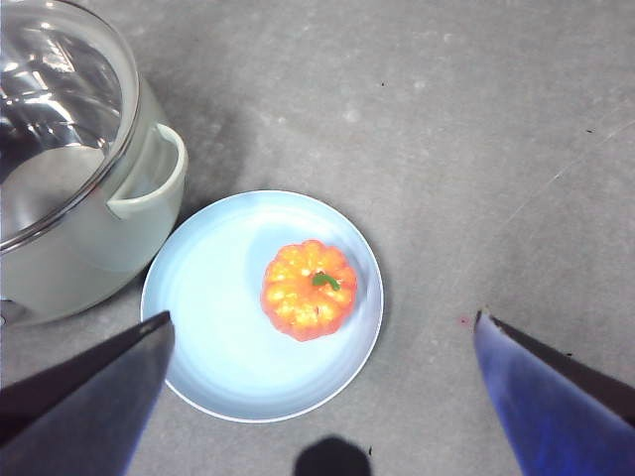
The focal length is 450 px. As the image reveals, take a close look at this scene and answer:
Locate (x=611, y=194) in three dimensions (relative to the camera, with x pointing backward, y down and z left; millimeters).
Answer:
(-452, -42, -287)

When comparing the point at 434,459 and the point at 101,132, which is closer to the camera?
the point at 434,459

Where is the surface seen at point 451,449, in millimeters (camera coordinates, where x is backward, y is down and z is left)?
(-356, 169, -100)

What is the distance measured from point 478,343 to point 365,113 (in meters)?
0.415

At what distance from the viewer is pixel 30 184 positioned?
432 millimetres

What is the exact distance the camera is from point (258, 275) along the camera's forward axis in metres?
0.407

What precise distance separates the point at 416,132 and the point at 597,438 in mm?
443

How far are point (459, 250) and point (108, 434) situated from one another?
0.386 m

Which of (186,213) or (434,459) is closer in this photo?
(434,459)

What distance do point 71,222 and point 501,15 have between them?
536 millimetres

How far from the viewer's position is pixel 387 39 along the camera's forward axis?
0.538m

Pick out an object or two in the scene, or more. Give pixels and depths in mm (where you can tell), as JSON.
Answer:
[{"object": "blue plate", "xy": [213, 338]}, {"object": "table", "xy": [476, 149], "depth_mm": 473}, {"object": "pumpkin", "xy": [309, 290], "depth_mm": 348}]

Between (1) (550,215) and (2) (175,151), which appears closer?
(2) (175,151)

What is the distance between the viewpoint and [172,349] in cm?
10.1

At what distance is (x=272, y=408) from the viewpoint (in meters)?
0.352

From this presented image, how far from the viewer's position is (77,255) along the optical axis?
0.311 metres

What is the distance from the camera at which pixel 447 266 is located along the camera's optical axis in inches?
16.48

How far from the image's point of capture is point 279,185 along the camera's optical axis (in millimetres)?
451
